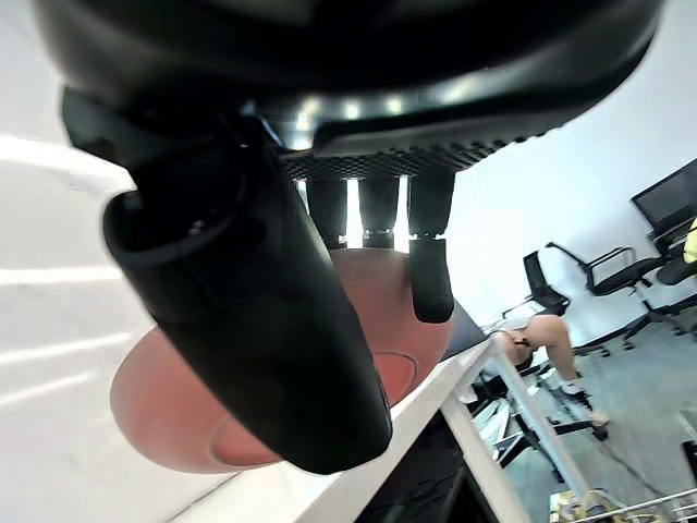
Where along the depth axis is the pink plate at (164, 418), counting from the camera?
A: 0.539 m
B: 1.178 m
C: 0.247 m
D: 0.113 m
D: 0.113 m
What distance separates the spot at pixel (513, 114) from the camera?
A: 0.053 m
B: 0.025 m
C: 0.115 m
A: 0.053 m
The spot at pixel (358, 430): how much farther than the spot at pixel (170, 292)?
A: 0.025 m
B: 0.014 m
A: 0.025 m
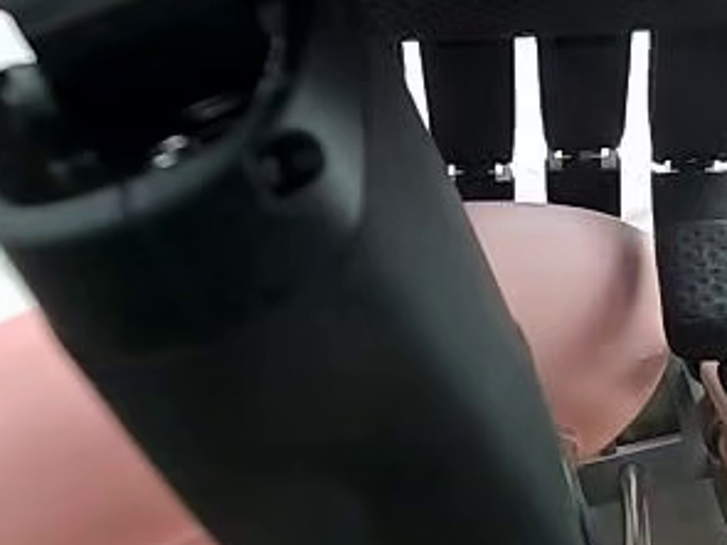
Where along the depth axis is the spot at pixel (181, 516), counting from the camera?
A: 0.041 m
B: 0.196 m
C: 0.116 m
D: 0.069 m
C: 0.116 m
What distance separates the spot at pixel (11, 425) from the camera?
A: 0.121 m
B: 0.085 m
A: 0.121 m
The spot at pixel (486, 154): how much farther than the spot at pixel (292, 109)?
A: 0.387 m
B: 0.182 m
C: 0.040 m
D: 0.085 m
D: 0.085 m
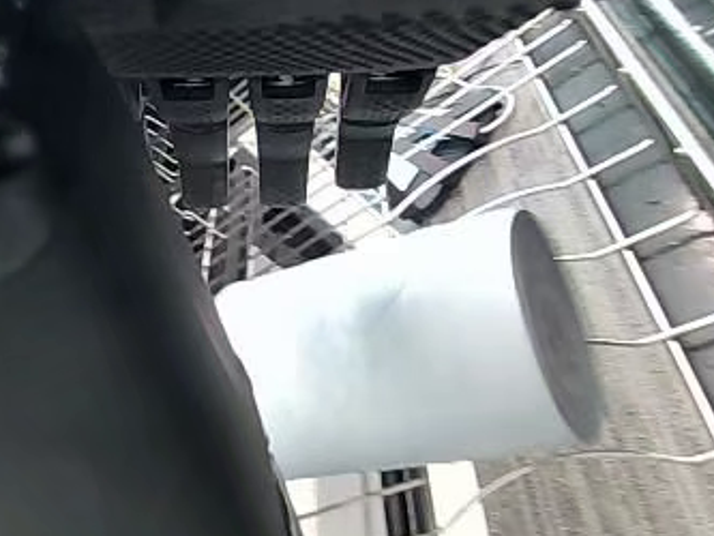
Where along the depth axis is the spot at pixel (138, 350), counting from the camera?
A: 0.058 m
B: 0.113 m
A: 0.058 m
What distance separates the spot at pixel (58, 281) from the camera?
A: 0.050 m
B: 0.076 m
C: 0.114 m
A: 0.050 m
